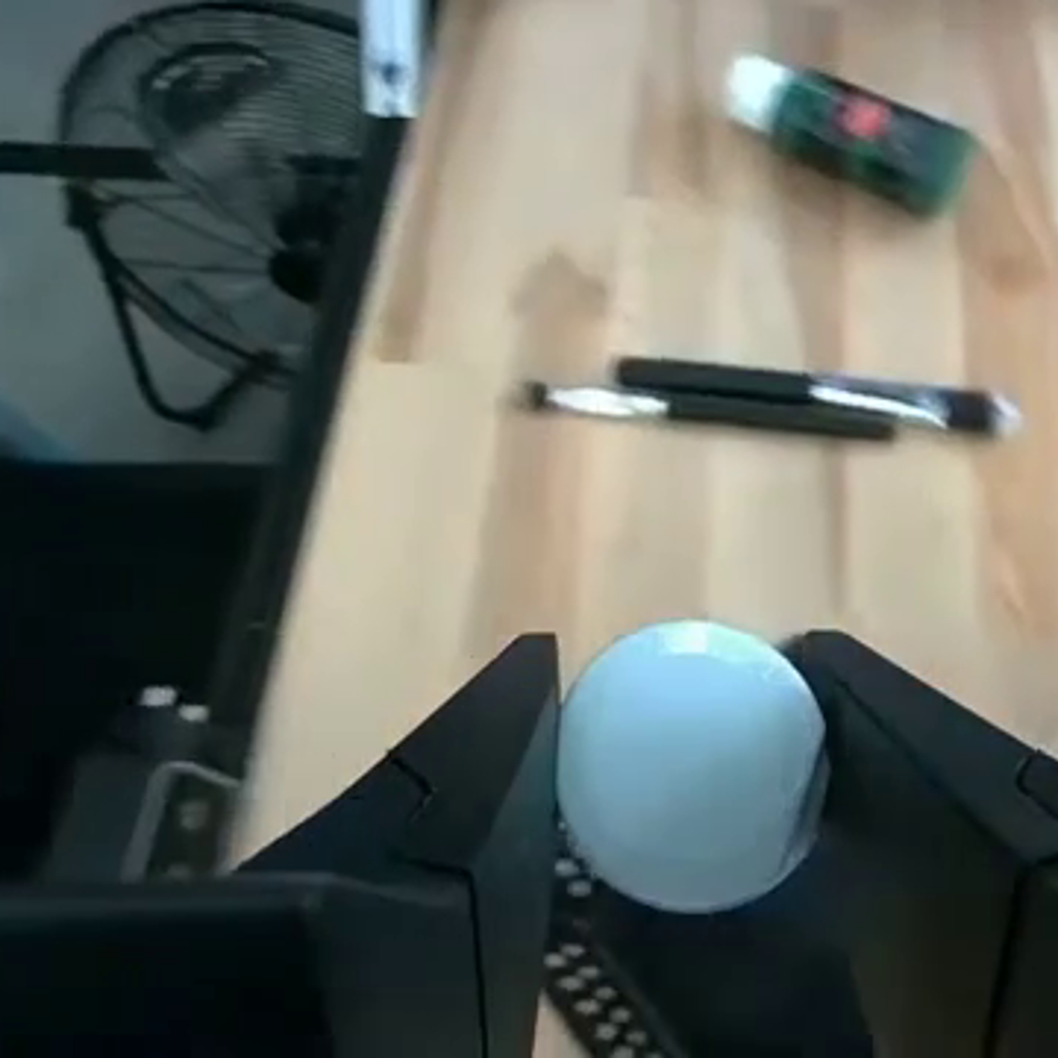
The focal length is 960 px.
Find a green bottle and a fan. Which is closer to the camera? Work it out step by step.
Green bottle: pixel (844, 130), depth ≈ 37.2 cm
Fan: pixel (213, 86), depth ≈ 93.0 cm
Comparison: 37.2 < 93.0
Answer: green bottle
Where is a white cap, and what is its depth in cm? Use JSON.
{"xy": [753, 83], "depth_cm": 38.7}
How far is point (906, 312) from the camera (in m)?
0.366
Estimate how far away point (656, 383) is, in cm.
34.8
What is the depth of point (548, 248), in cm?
38.6
